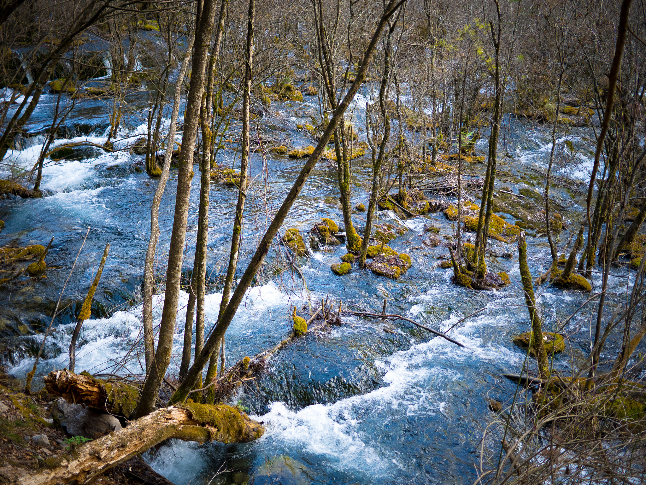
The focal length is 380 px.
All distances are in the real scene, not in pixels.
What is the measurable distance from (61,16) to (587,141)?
1213 cm

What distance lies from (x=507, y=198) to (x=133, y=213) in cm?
1308

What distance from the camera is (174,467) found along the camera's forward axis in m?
4.66

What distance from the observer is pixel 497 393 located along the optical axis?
621 centimetres

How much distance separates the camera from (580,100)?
27.8 ft

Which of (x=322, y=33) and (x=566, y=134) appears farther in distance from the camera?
(x=566, y=134)

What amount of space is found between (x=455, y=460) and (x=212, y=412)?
3306mm

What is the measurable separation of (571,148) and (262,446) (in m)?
12.9

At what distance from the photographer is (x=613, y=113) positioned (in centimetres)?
807

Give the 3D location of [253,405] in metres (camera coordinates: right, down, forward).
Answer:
(-1.04, 2.43, 5.67)

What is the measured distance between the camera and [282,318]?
7.79m

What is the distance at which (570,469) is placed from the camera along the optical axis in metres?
3.28

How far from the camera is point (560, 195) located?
15.2 meters

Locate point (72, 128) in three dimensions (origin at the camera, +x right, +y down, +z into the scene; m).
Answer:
(-9.30, -4.23, 14.08)

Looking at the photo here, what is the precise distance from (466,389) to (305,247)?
510 cm

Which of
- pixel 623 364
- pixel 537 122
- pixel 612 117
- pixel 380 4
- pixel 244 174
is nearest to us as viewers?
pixel 623 364

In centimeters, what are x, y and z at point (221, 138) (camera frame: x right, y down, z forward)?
(-154, -157, 576)

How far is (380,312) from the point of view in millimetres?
8094

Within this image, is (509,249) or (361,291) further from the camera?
(509,249)

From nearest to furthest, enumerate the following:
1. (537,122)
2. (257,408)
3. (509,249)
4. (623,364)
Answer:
(623,364), (257,408), (509,249), (537,122)

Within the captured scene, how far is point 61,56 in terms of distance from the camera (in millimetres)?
4605

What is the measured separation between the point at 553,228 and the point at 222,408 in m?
12.1

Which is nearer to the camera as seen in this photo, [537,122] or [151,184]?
[151,184]
